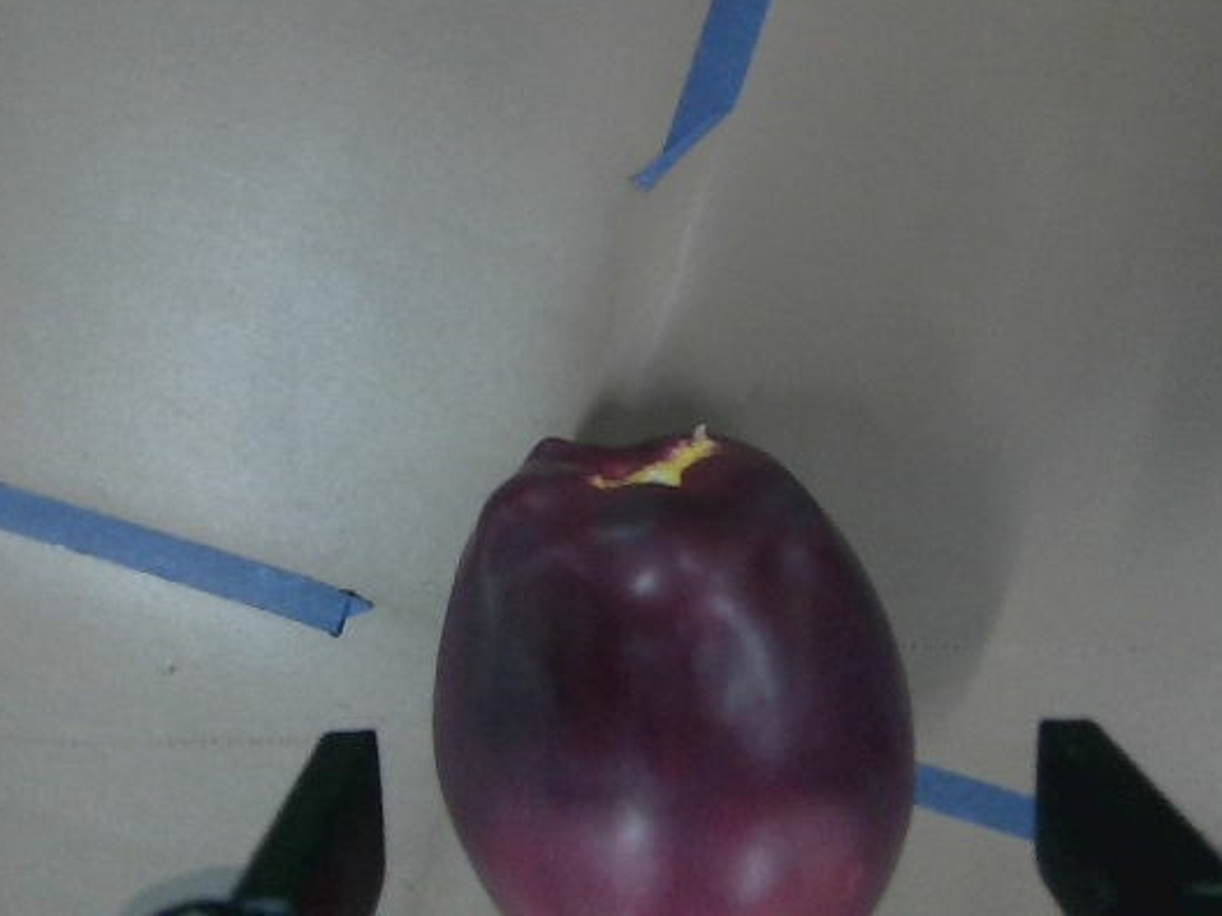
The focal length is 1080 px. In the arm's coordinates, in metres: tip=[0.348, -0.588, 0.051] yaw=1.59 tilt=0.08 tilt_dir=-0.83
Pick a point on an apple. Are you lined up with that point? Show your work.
Apple: pixel (678, 696)
Going straight down, the gripper lands at: (700, 747)
Offset right in the image ≈ -0.004 m
Offset up in the image ≈ 0.011 m
Image right, in the arm's axes = (cos(yaw), sin(yaw)) = (cos(1.59), sin(1.59)) = (-0.019, 1.000)
Image up, in the arm's axes = (-sin(yaw), cos(yaw)) = (-1.000, -0.019)
Move = offset right * image right + offset up * image up = -0.004 * (-0.019, 1.000) + 0.011 * (-1.000, -0.019) = (-0.011, -0.004) m
Target = tip + move = (0.348, -0.588) + (-0.011, -0.004) = (0.337, -0.592) m
Distance to move = sqrt((-0.011)^2 + (-0.004)^2) = 0.012 m
Lined up (within 0.02 m)? 0.012 < 0.02, so yes
